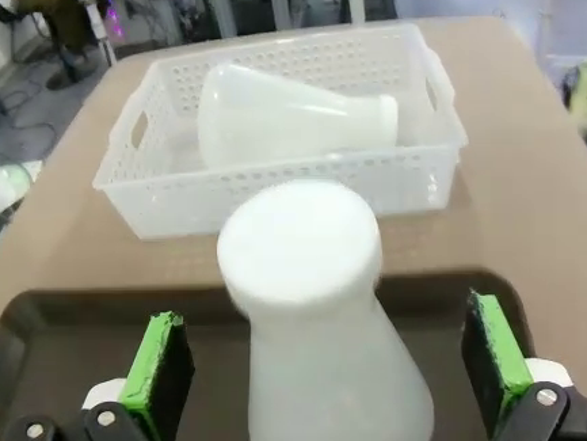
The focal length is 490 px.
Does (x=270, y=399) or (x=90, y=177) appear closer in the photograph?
(x=270, y=399)

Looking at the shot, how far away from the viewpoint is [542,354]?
28.3 centimetres

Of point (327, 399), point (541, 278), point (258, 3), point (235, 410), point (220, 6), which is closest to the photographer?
point (327, 399)

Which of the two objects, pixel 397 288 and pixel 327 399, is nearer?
pixel 327 399

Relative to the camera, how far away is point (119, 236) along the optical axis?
1.404 feet

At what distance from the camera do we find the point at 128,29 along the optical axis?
278.2 centimetres

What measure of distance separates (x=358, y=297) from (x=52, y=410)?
0.909 feet

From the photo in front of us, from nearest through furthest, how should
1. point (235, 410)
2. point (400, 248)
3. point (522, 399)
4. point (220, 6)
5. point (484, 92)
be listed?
point (522, 399), point (235, 410), point (400, 248), point (484, 92), point (220, 6)

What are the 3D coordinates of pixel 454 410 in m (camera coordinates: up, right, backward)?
(-0.114, 0.094, -0.266)

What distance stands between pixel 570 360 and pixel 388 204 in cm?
18.2

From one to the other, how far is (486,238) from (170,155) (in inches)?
12.63

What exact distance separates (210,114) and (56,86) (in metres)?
2.87

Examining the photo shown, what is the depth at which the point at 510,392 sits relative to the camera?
9.3cm

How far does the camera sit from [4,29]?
2967mm

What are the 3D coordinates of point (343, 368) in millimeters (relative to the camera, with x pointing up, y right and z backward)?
(-52, 17, -168)

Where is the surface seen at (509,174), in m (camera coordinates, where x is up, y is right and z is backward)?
(0.040, 0.191, -0.405)

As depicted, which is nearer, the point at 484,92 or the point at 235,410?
the point at 235,410

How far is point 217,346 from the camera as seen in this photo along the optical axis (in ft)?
1.07

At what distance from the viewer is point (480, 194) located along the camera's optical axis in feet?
1.29

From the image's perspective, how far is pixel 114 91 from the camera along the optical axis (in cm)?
64.1

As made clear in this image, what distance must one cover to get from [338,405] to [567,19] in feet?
10.13

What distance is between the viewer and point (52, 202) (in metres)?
0.48

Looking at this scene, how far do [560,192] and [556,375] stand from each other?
1.102 feet
